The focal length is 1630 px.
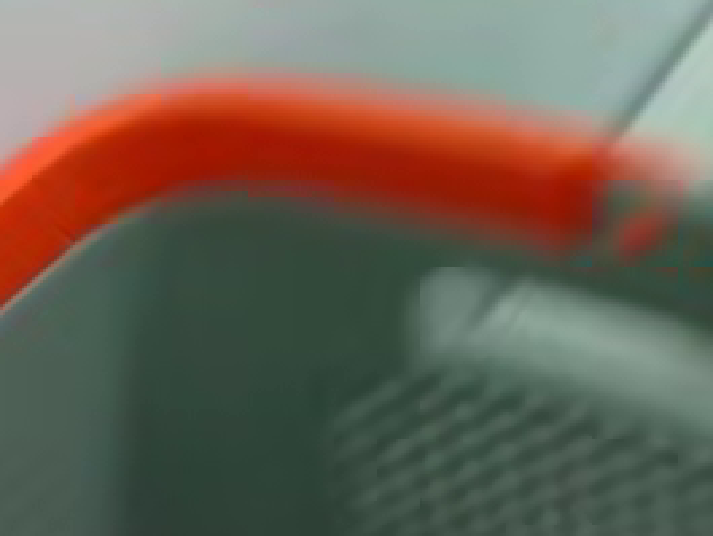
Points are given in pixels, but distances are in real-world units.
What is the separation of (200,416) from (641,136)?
26.3cm

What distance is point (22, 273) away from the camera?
0.355 metres

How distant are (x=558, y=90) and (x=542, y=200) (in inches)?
9.59

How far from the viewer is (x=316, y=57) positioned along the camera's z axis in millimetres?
440

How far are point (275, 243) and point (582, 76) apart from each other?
0.779 feet

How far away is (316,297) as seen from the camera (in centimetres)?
38.3

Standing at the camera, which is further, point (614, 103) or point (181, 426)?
point (614, 103)

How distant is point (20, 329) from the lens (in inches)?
14.15

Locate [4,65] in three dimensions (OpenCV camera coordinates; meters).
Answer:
(-0.074, -0.043, 0.346)

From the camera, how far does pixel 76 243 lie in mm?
363

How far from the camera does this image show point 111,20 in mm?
369

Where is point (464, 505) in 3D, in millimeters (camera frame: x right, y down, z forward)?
(27, 59, 412)

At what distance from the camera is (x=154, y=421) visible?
40.3cm

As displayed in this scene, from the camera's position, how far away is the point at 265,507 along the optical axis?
0.434 meters

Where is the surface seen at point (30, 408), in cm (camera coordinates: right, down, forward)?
(-7.2, 3.1, 37.0)

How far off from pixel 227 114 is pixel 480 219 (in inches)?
2.39

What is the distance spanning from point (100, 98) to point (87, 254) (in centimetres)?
3.6

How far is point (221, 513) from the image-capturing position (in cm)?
43.1

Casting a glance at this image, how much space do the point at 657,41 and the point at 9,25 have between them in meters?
0.344
